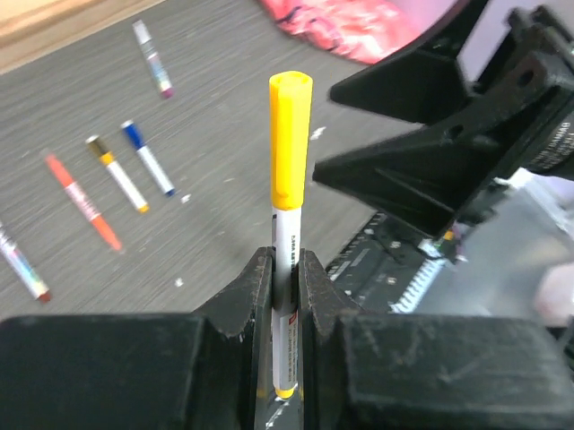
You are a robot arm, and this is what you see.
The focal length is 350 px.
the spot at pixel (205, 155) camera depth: 18.8 inches
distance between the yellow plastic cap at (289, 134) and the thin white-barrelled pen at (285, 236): 1.4 inches
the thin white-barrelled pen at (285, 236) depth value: 4.8 inches
